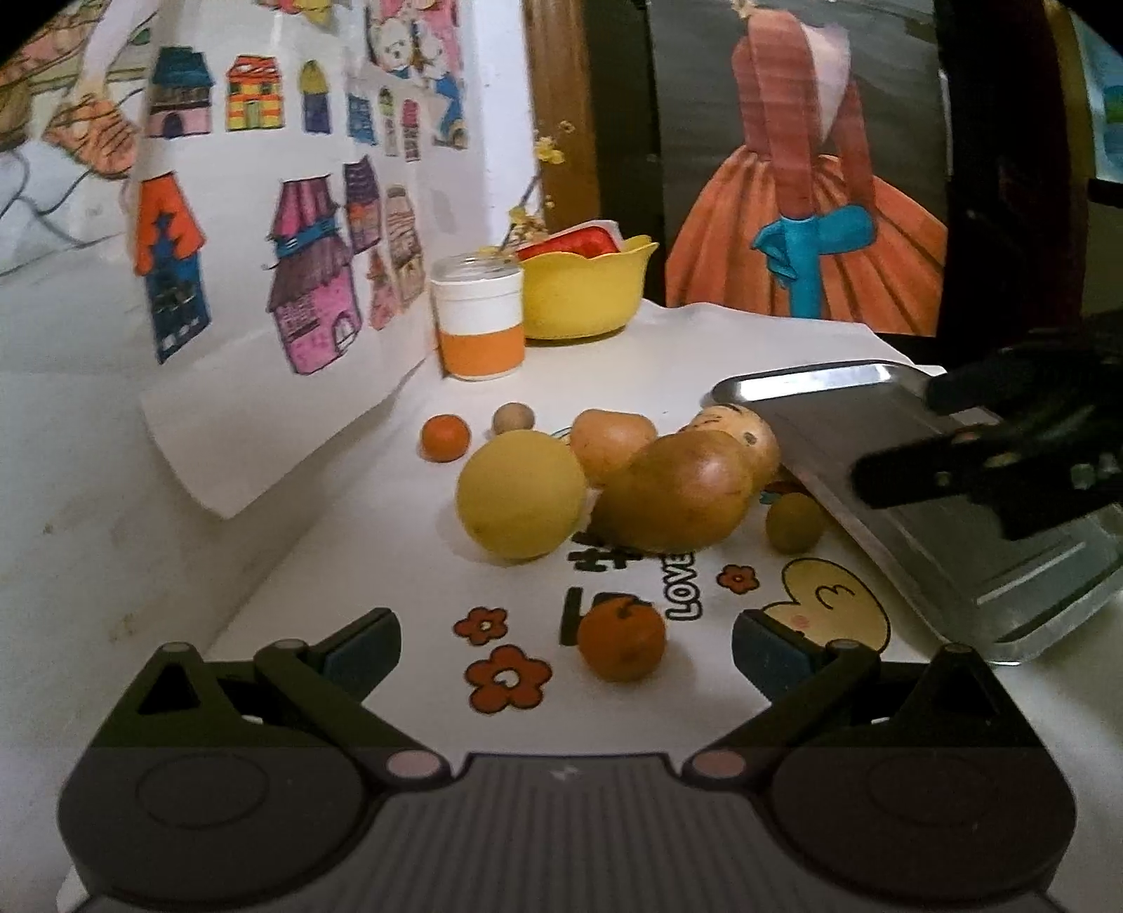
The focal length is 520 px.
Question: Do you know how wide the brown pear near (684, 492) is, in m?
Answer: 0.066m

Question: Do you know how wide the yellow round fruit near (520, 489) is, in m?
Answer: 0.057m

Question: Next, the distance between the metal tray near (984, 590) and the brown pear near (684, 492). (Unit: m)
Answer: 0.155m

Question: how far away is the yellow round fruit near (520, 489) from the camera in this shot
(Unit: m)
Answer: 0.211m

